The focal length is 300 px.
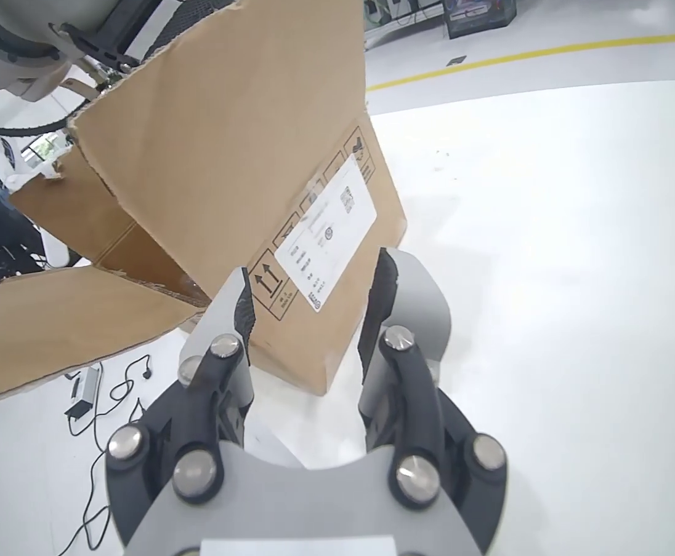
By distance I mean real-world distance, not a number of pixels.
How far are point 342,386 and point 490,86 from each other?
209.5 centimetres

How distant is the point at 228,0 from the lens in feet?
0.442

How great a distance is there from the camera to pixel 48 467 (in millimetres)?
1345

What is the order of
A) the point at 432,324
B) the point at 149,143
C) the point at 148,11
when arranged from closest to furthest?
1. the point at 432,324
2. the point at 149,143
3. the point at 148,11

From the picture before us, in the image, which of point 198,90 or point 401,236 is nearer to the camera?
point 198,90

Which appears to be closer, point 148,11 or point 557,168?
point 148,11

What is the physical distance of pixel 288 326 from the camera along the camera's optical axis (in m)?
0.229

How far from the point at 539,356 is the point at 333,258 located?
0.598 ft

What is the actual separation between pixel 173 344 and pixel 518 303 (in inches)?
65.41

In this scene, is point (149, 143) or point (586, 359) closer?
point (149, 143)

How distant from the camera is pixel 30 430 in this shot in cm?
159.3

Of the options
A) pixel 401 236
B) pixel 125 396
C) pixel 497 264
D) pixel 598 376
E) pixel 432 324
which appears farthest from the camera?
pixel 125 396

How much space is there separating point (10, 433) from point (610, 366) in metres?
2.937

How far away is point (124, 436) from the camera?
61 mm

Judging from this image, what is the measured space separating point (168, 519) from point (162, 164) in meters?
0.127

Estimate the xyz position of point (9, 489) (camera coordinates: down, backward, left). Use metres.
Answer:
(1.195, -1.346, 1.832)

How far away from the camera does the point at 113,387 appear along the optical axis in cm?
151.4

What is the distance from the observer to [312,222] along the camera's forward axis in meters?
0.227

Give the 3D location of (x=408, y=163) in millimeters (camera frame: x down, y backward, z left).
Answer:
(-179, -474, -108)

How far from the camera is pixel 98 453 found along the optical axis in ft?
4.192

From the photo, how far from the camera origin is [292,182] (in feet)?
0.649

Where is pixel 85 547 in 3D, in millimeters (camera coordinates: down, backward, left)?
(1084, -1003, 1001)

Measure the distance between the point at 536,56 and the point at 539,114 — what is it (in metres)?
1.933
